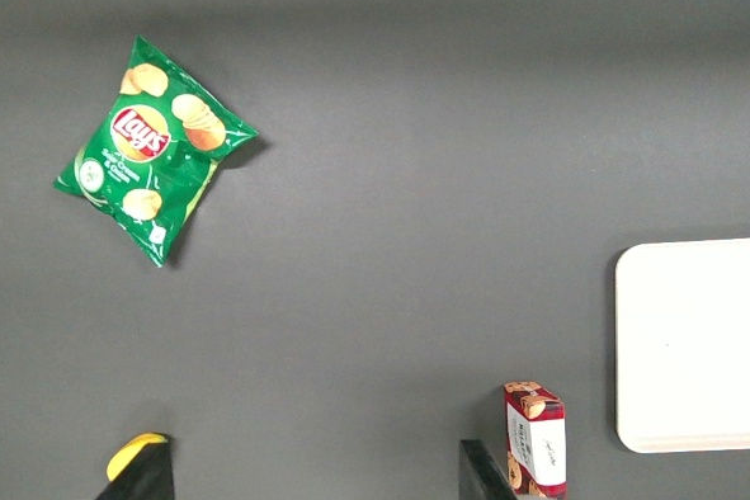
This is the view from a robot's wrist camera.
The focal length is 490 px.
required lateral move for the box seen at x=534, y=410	Right.
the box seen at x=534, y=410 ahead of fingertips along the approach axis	355 mm.
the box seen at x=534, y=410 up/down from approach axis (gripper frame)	147 mm down.
